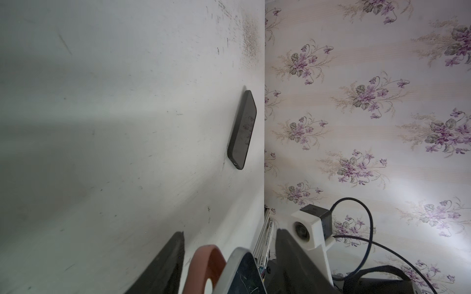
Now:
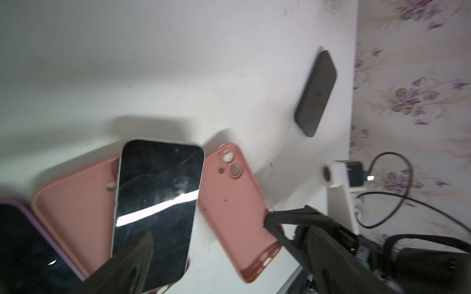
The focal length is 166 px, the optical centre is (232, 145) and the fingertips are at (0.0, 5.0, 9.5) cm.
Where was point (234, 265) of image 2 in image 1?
out of view
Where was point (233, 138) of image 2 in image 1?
[170, 192]
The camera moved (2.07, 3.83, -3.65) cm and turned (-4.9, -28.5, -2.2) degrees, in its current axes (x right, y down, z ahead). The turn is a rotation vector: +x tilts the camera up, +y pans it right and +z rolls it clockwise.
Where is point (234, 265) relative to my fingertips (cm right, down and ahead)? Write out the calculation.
Same point in image 1: out of view, so can't triangulate
Depth by eye ≈ 20.2 cm
Right of the camera ≈ 0.2 cm
Down from the camera ≈ 13.8 cm
From the fingertips = (right, down, depth) − fingertips = (0.2, 13.8, 20.2) − (0.0, 5.0, 9.5) = (0.2, 8.8, 10.7) cm
Between the fingers? no
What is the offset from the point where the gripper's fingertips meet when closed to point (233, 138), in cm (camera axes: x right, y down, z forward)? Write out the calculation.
Same point in image 1: (170, 192)
Lens distortion: small, but non-square pixels can throw off triangulation
Depth by eye ≈ 22.2 cm
Right of the camera ≈ 0.2 cm
Down from the camera ≈ -0.8 cm
From the fingertips = (right, down, depth) − fingertips = (0.2, -0.8, 22.2) − (0.0, 5.0, 9.5) = (0.2, -5.8, 12.7) cm
Between the fingers? no
